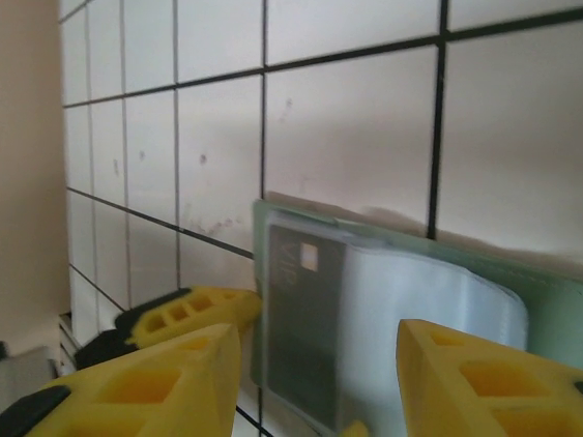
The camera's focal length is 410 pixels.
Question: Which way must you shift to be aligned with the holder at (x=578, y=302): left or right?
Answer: Should be right.

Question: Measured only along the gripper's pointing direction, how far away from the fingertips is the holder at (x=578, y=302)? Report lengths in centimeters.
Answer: Estimated 1.8 cm.

